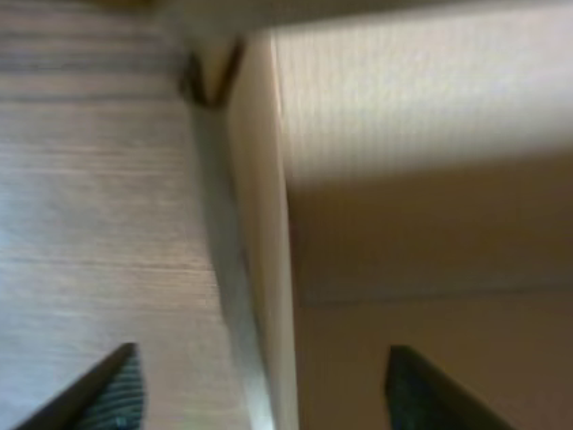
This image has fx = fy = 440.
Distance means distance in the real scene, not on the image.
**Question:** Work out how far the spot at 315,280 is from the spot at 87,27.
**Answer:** Roughly 125 millimeters.

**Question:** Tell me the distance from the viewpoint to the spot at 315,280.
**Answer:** Approximately 187 millimeters.

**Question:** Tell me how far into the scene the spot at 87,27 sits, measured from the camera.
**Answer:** That's 130 millimeters.

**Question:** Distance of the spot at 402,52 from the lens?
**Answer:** Approximately 136 millimeters.

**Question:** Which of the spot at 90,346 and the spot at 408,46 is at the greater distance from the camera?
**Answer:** The more distant is the spot at 90,346.

